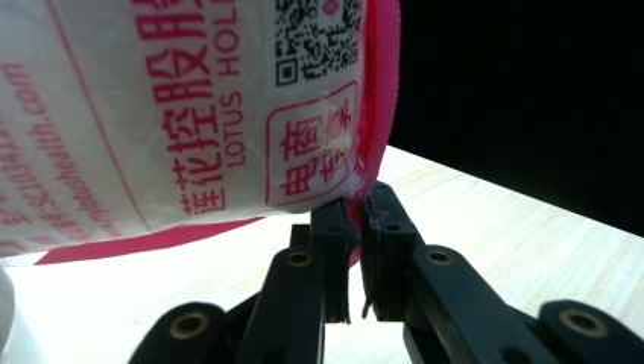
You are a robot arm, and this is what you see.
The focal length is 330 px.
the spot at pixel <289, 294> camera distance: 6 centimetres.
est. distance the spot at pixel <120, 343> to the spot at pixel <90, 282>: 6 centimetres.
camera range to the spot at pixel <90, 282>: 20 centimetres.
